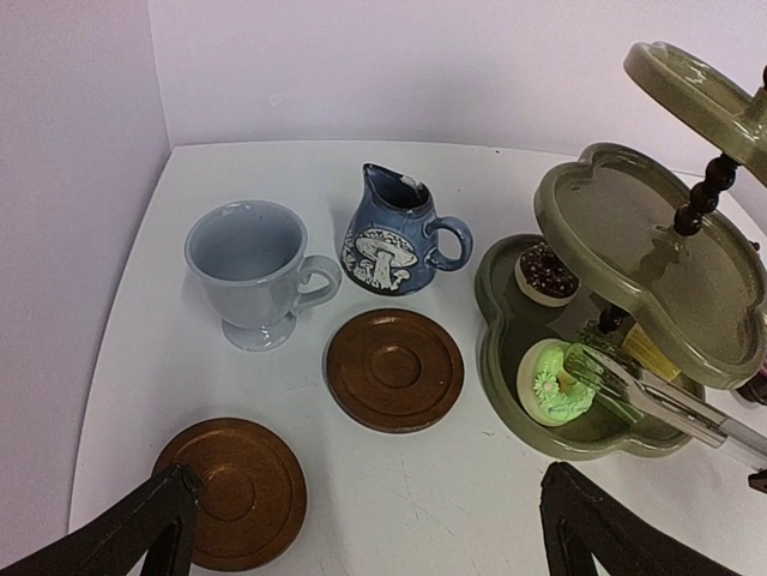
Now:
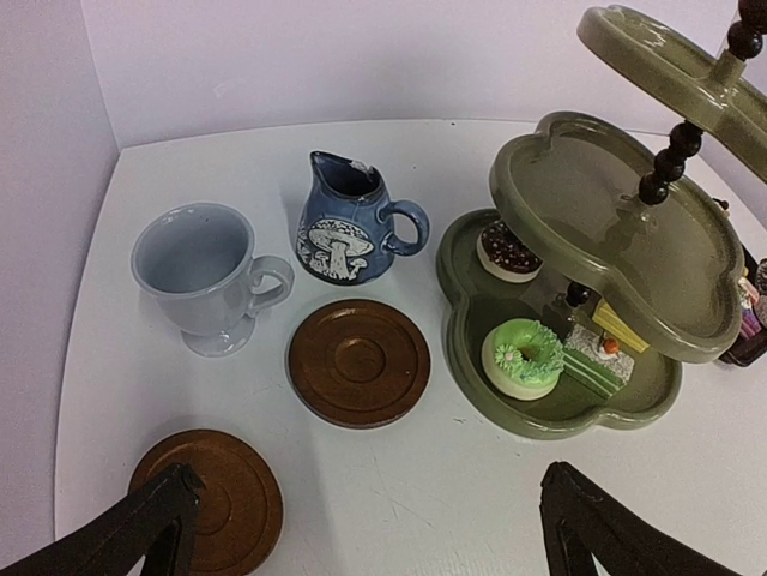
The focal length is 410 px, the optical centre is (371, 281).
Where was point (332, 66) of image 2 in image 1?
[385, 86]
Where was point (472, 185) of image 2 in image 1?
[513, 211]
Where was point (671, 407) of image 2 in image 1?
[692, 438]
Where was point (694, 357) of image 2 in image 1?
[718, 382]
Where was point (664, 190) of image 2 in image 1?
[698, 222]
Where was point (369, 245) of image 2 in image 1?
[414, 257]
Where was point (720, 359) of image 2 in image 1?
[744, 395]
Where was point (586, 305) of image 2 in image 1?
[616, 333]
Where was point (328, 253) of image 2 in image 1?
[373, 262]
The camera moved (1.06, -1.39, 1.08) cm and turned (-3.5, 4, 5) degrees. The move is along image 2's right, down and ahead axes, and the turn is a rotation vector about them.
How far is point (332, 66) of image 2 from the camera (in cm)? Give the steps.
In image 1: (385, 86)
Lens distortion: too large to triangulate
Depth ~ 49.6 cm
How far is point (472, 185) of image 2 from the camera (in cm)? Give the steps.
In image 1: (513, 211)
Lens distortion: too large to triangulate
Depth ~ 48.3 cm
